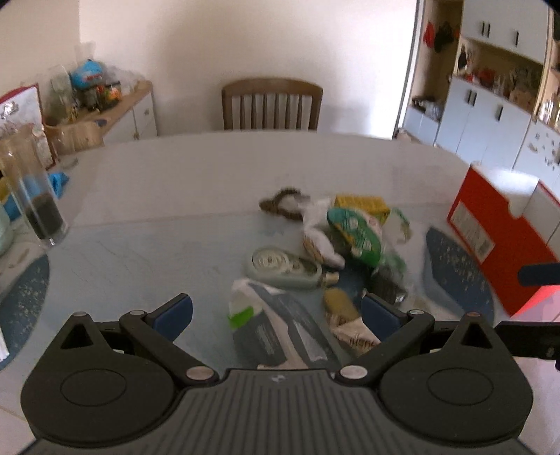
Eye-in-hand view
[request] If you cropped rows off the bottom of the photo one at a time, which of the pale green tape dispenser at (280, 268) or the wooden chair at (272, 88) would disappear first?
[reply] the pale green tape dispenser
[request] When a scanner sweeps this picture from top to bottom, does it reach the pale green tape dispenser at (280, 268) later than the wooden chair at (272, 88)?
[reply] yes
